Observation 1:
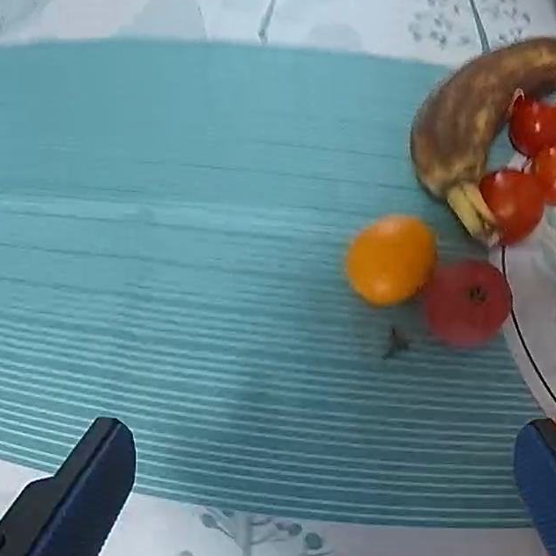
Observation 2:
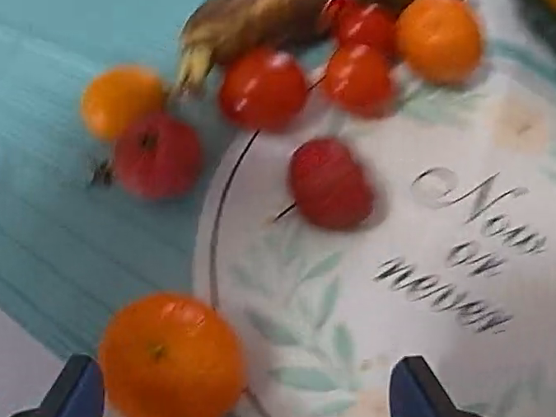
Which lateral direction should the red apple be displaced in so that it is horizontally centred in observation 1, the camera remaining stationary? left
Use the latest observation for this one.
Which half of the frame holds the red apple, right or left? left
